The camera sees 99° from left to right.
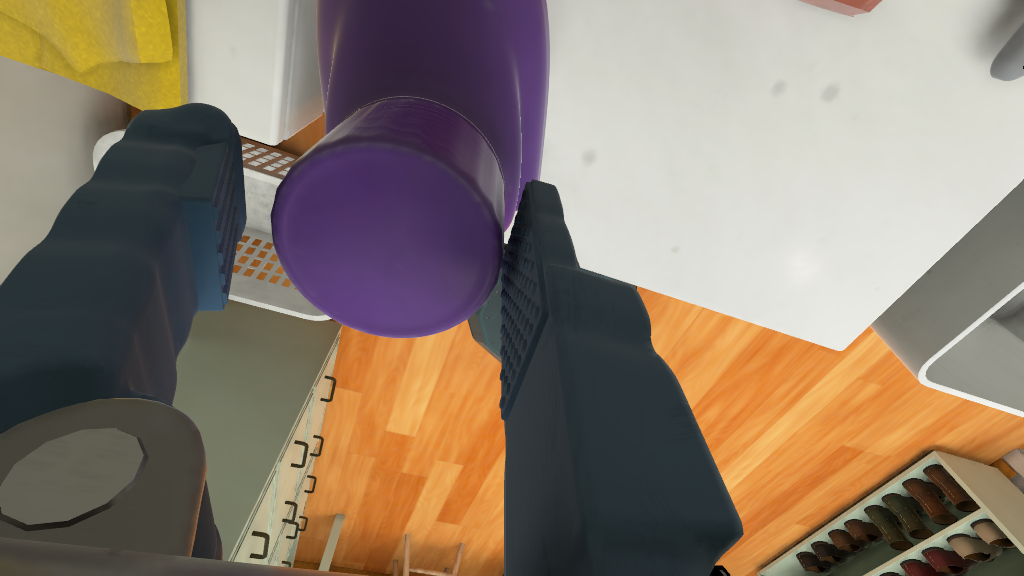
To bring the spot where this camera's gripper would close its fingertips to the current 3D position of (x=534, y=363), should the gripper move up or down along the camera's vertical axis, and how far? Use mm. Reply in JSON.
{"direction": "down", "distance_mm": 35}

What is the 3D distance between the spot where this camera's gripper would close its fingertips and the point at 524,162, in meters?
0.044

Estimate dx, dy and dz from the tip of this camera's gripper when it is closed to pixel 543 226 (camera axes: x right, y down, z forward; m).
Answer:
(0.008, 0.006, -0.036)

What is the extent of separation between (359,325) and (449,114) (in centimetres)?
6.4

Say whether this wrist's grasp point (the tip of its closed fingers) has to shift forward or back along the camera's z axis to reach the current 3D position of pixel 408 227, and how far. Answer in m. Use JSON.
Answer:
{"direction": "back", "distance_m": 0.038}

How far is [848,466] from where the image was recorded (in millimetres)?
2085

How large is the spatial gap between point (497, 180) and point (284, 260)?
0.194ft

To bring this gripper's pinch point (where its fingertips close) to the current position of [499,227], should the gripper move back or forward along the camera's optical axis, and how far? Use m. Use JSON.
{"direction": "back", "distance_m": 0.036}

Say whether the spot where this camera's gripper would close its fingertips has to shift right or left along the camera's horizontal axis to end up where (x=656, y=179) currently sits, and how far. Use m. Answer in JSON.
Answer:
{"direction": "right", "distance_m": 0.130}

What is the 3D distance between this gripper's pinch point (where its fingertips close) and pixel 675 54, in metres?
0.284

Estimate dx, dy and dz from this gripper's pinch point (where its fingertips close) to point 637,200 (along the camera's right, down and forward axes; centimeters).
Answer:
(11.6, -6.0, 26.6)

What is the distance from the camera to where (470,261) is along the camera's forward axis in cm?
11.1

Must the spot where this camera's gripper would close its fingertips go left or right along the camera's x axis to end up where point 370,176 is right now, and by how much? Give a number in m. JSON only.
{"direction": "left", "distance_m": 0.031}

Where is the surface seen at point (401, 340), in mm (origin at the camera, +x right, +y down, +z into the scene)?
(-403, 192, 1613)

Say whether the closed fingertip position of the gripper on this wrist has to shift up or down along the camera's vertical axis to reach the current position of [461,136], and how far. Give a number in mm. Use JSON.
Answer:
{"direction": "up", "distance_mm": 18}

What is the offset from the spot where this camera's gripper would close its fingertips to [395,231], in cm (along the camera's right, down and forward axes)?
(-2.8, 0.7, -3.8)

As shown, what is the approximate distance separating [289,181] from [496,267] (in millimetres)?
51

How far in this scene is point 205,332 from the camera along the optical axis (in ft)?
4.101

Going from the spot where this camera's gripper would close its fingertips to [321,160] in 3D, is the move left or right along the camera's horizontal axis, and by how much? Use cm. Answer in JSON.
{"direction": "left", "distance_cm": 4.1}

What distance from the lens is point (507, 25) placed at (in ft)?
0.477
